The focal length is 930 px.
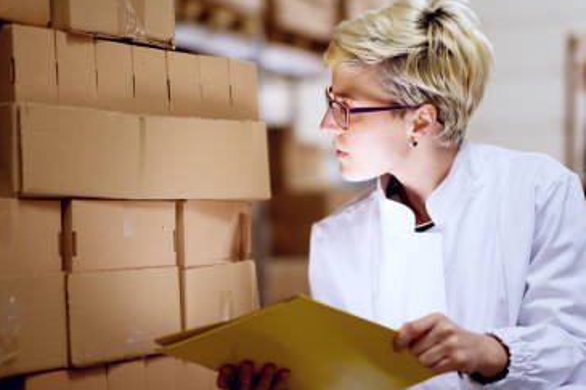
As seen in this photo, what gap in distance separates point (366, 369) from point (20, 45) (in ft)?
2.70

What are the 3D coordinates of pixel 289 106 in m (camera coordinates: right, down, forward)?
(-0.03, -0.72, 7.56)

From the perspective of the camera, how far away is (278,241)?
235 inches

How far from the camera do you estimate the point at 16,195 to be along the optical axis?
5.31 ft

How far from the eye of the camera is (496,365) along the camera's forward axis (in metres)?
1.61

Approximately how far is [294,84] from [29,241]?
6014 millimetres

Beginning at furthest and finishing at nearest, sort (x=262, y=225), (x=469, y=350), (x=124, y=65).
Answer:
(x=262, y=225) → (x=124, y=65) → (x=469, y=350)

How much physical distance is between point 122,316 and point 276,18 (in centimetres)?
312

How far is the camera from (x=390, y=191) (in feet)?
6.80

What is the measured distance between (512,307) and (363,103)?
0.52 m

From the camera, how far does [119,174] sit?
1.77 m

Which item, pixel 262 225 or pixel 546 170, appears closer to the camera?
pixel 546 170

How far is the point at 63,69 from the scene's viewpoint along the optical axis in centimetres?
171

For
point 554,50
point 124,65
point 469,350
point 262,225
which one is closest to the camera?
point 469,350

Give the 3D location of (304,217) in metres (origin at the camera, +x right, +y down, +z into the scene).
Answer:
(0.07, 0.14, 5.82)

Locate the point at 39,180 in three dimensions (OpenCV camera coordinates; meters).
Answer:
(-0.44, -0.03, 1.63)

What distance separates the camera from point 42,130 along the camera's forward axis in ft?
5.35

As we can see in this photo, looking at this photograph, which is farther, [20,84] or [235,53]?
[235,53]

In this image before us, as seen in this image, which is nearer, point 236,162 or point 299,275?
point 236,162

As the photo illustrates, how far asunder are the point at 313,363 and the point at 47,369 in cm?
48

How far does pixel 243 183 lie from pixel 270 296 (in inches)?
126

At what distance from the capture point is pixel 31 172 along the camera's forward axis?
1.62 m

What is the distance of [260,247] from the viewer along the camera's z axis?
5117mm
